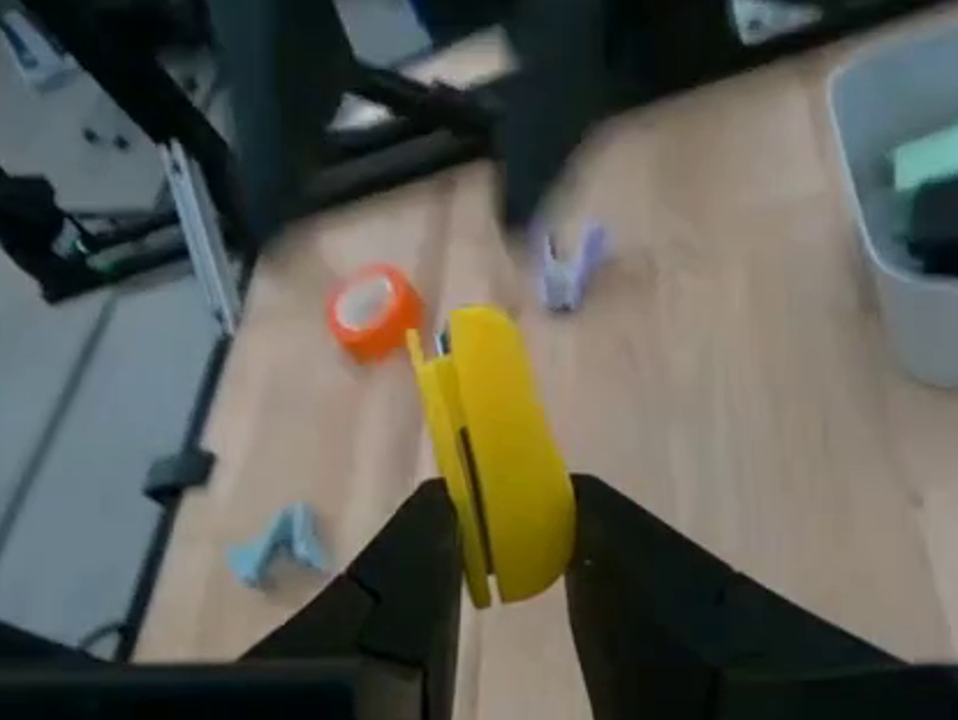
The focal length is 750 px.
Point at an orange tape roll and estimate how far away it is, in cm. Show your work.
Position in the image: (373, 309)
Opposite edges: (340, 343), (408, 284)
Size in pixels = sqrt((408 - 340)^2 + (343 - 284)^2) = 90 px
Real size: about 5.8 cm
Depth = focal length * real size / size in pixels = 750 * 5.8 / 90 = 48.3 cm
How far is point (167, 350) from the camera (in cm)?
233.1
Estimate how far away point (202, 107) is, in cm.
56.7
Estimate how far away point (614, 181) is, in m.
0.481
